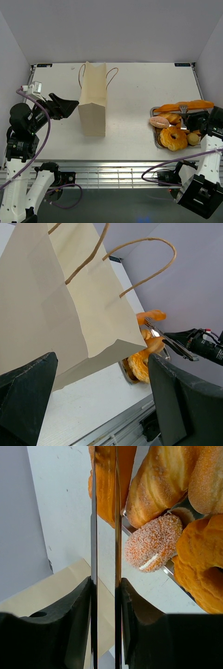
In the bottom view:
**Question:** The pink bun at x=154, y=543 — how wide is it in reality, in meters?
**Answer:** roughly 0.056 m

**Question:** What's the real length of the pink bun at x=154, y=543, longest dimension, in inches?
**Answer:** That's around 3.5 in.

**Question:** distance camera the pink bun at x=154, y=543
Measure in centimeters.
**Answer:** It's about 23.0 cm away.

